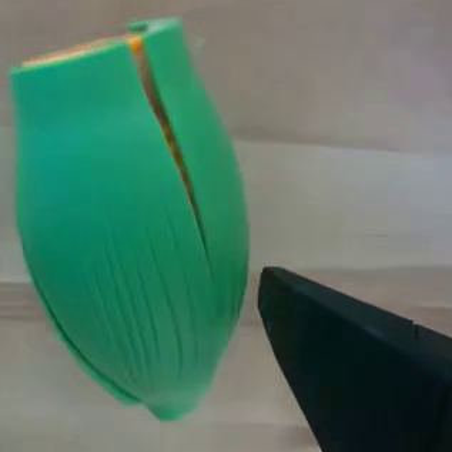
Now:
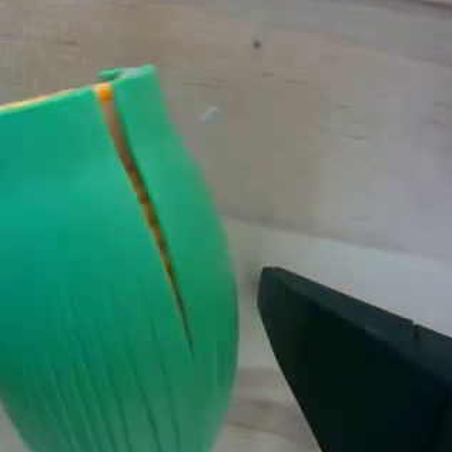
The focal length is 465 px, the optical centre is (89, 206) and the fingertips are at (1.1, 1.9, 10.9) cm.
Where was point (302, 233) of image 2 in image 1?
[299, 142]
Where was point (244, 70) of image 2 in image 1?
out of view
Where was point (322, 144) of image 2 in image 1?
[311, 60]
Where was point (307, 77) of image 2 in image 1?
out of view
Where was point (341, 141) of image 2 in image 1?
[329, 55]
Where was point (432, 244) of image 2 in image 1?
[424, 141]
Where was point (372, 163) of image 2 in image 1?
[361, 71]
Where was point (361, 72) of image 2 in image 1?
out of view
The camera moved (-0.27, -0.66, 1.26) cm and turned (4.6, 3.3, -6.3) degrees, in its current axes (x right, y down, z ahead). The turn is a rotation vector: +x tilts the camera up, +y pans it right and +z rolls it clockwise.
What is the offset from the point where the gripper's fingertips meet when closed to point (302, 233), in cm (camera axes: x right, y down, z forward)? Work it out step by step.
In image 1: (299, 142)
Lens distortion: small
With the camera's turn undone = (299, 142) rotated by (-4.6, -3.3, 6.3) degrees = (270, 202)
Disparity in x = 270 − 302 = -32 px
Pixels from centre = 270 − 89 = 181 px
Depth = (focal length × move right − pixels from centre × move ahead) / disparity = (465 × (-0.27) − 181 × 1.26) / (-32) = (-125.55 − 228.06) / (-32) = -353.61 / (-32) = 11.1 cm
Right of the camera = (x − centre x) × depth / focal length = (302 − 89) × 11.1 / 465 = 5.1 cm
Down from the camera = (y − centre y) × depth / focal length = (233 − 206) × 11.1 / 465 = 0.6 cm
Offset = (right, down, depth) − fingertips = (5.1, 0.6, 11.1) − (1.1, 1.9, 10.9) = (4.0, -1.3, 0.2) cm
Between the fingers? maybe
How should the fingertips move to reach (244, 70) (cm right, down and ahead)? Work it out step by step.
In image 1: out of view, so can't triangulate
Estimated depth ≈ 10.1 cm
Right of the camera = (x − centre x) × depth / focal length = (244 − 89) × 10.1 / 465 = 3.4 cm
Down from the camera = (y − centre y) × depth / focal length = (70 − 206) × 10.1 / 465 = -3.0 cm
Offset = (right, down, depth) − fingertips = (3.4, -3.0, 10.1) − (1.1, 1.9, 10.9) = (2.3, -4.9, -0.8) cm
Between the fingers? no
